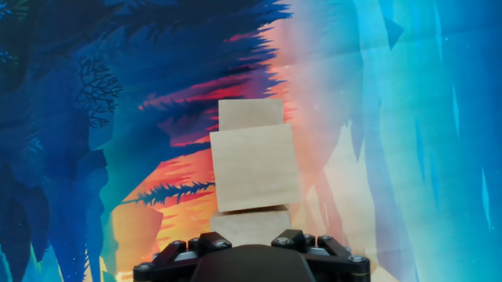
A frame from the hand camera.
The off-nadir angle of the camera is 4 degrees.
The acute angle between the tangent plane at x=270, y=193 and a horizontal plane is 2 degrees.
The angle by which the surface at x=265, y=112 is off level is 1 degree.
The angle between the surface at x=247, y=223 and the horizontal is 2 degrees.
